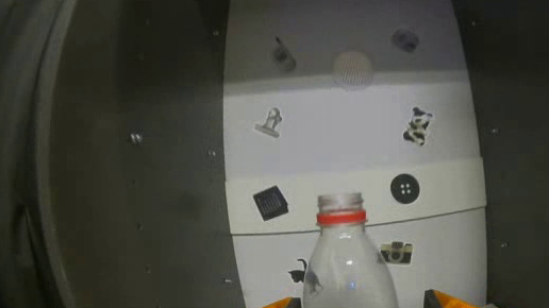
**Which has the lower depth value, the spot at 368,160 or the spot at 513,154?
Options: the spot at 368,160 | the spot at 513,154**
the spot at 513,154

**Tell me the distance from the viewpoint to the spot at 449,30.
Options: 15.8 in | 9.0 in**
15.8 in

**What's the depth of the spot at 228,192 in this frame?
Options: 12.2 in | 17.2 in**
17.2 in

